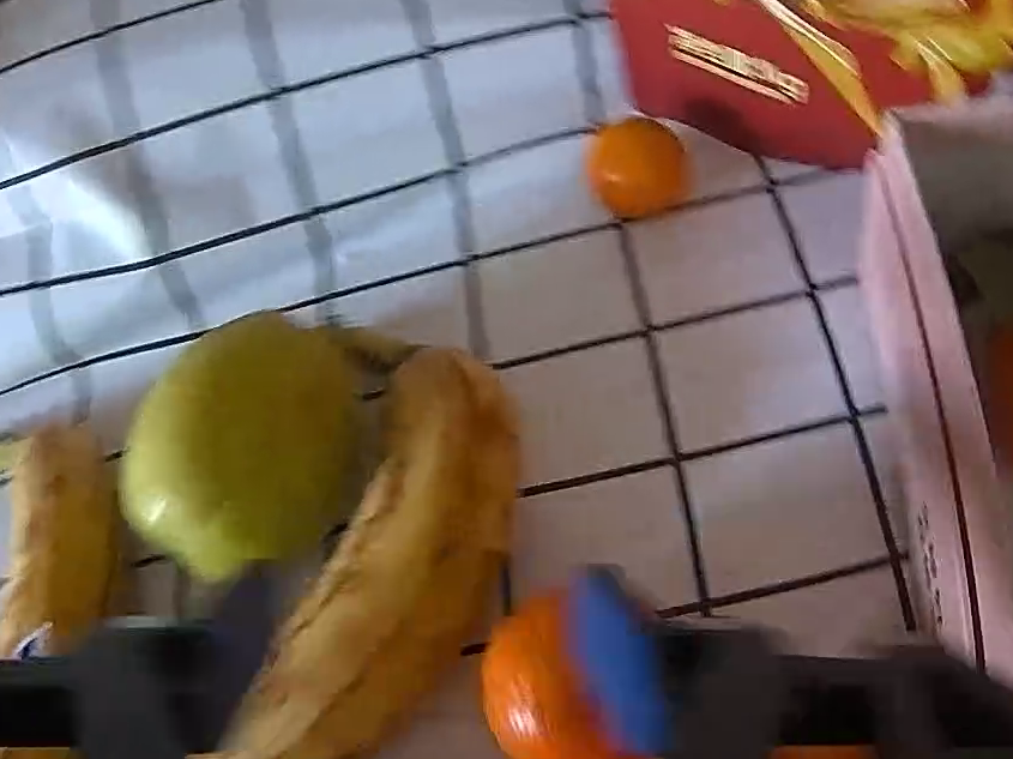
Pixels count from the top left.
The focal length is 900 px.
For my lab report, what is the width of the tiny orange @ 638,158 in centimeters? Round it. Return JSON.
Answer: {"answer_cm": 3}
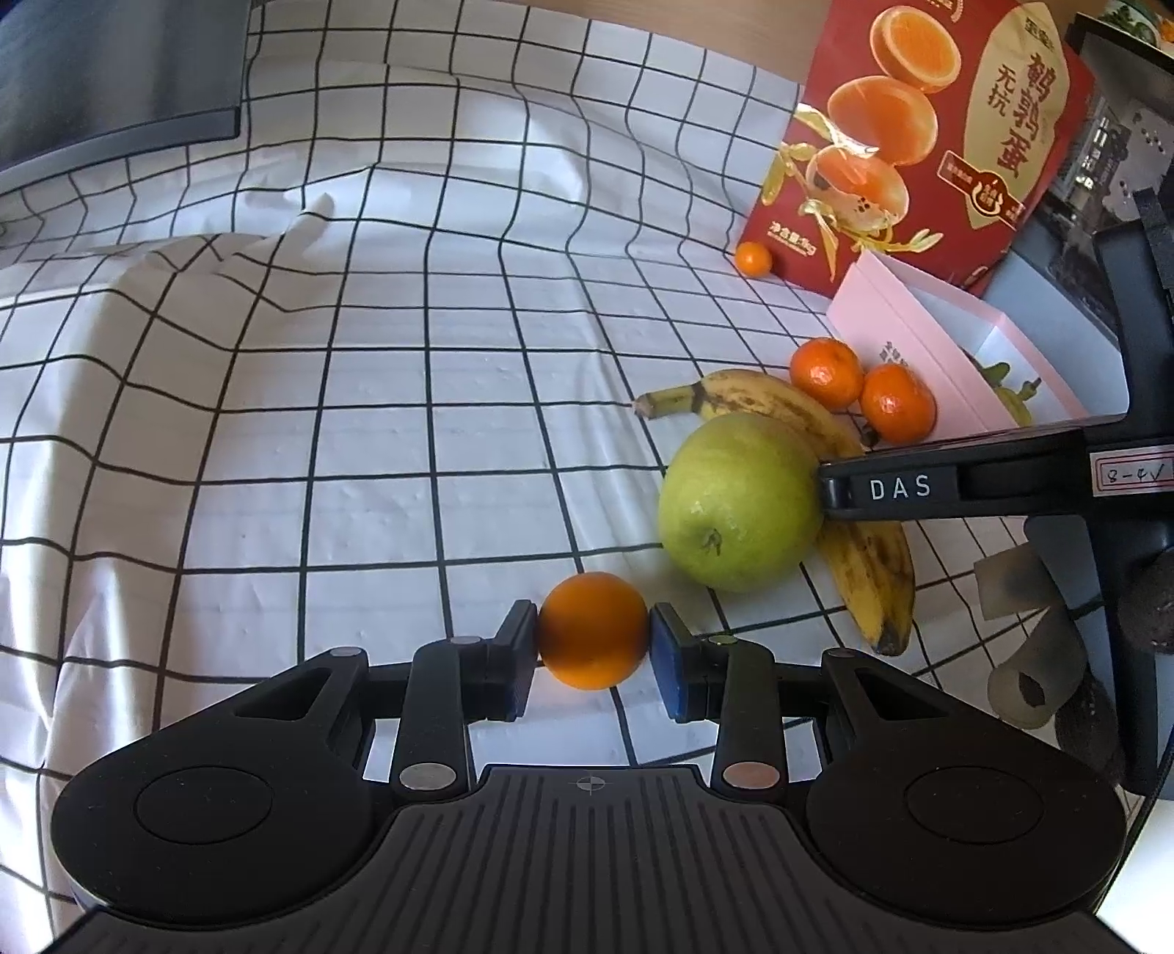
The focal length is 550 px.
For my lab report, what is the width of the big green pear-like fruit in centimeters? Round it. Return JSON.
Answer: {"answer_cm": 5}
